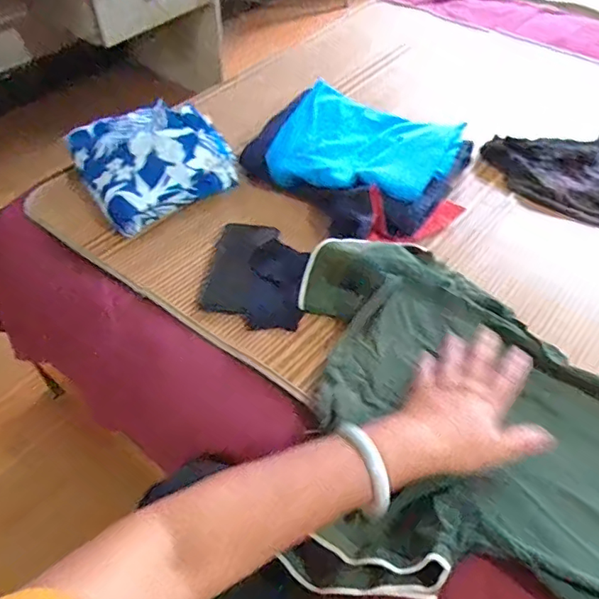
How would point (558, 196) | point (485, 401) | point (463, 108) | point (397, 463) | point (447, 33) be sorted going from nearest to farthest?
point (397, 463) → point (485, 401) → point (558, 196) → point (463, 108) → point (447, 33)

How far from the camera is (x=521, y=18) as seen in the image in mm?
1178

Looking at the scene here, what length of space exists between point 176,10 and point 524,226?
1.169 m

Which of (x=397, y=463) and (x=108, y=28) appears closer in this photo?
(x=397, y=463)

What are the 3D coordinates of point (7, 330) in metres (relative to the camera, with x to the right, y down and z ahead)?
(-0.489, 0.052, 0.863)

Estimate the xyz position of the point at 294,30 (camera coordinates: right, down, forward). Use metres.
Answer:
(-0.025, -1.176, 2.324)

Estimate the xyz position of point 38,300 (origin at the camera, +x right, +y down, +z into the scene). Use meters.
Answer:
(-0.425, 0.002, 0.842)

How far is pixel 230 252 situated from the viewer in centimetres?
69.5

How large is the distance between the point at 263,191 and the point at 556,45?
0.768m

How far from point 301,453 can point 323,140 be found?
1.680 ft

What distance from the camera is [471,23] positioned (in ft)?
3.761

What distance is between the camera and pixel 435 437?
0.451 metres

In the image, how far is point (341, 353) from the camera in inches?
22.42

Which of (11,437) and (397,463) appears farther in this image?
(11,437)

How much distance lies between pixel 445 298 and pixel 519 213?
240mm

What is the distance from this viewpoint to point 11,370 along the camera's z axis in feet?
3.887

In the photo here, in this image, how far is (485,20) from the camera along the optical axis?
116.3cm

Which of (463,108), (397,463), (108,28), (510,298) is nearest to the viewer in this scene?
(397,463)

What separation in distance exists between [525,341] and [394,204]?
0.244m

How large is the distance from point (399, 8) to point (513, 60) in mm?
274

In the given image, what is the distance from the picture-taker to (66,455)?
988mm

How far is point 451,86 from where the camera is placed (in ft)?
3.339

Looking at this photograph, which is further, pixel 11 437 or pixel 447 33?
pixel 447 33
